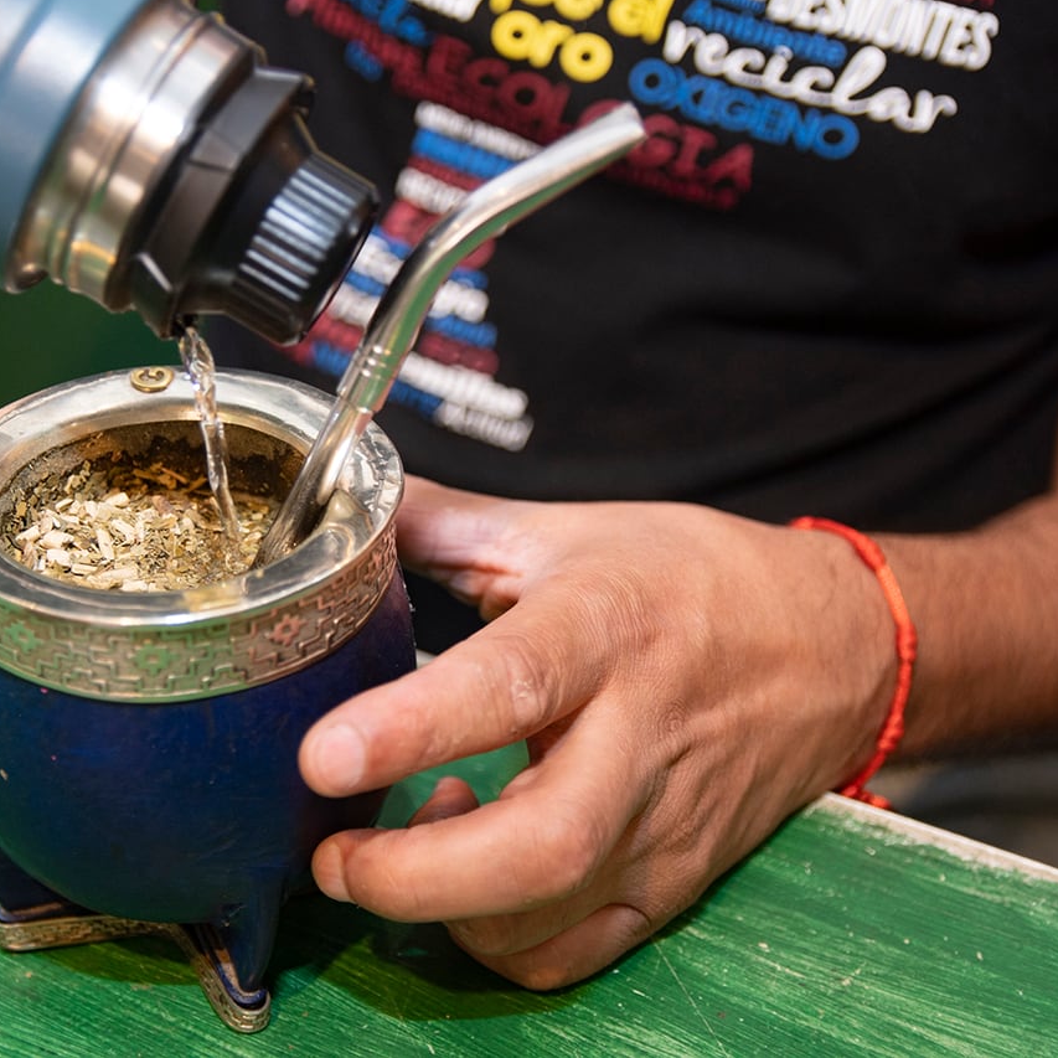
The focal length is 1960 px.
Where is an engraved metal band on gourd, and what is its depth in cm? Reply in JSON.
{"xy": [175, 644], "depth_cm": 35.6}
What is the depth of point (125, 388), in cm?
42.6
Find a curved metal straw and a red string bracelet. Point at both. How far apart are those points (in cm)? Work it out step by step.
Curved metal straw: at (419, 295), depth ≈ 37.1 cm
Red string bracelet: at (902, 649), depth ≈ 47.2 cm
Gap in the image plane ≈ 14.2 cm
Depth gap = 47.2 - 37.1 = 10.1 cm
Distance = √(gap in the image plane² + depth gap²) = √(14.2² + 10.1²) = 17.4 cm
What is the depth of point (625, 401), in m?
0.567
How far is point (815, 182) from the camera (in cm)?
52.4
